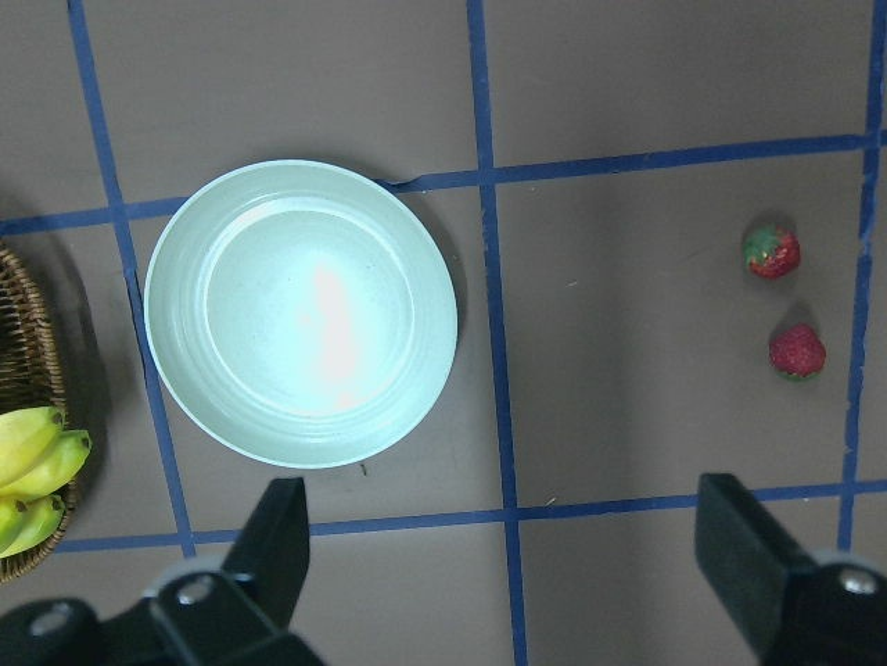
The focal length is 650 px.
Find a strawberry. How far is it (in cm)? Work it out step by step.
Position in the image: (796, 353)
Endpoints: (777, 369), (819, 340)
Size in the image = √((819 − 777)² + (369 − 340)²) = 51 px
Real size ≈ 3.0 cm
Depth = focal length × real size ÷ size in the image = 650 × 3.0 ÷ 51 = 38.2 cm
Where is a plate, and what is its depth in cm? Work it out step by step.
Position in the image: (300, 301)
Endpoints: (147, 327), (455, 301)
Size in the image = √((455 − 147)² + (327 − 301)²) = 309 px
Real size ≈ 19.6 cm
Depth = focal length × real size ÷ size in the image = 650 × 19.6 ÷ 309 = 41.2 cm
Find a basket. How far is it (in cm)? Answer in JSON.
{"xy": [32, 382], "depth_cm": 43.2}
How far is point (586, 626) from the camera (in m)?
0.49
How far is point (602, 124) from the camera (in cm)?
39.7
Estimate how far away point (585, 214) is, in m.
0.41
